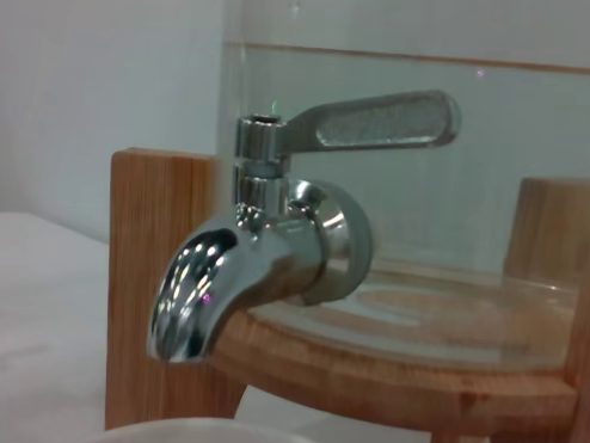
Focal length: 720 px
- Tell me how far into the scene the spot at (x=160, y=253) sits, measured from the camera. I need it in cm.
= 25
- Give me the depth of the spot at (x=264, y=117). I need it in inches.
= 7
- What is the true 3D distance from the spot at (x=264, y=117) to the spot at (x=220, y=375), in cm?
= 12
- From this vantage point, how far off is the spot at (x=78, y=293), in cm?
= 53
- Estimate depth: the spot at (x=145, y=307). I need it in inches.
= 10
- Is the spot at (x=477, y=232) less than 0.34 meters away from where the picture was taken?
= yep
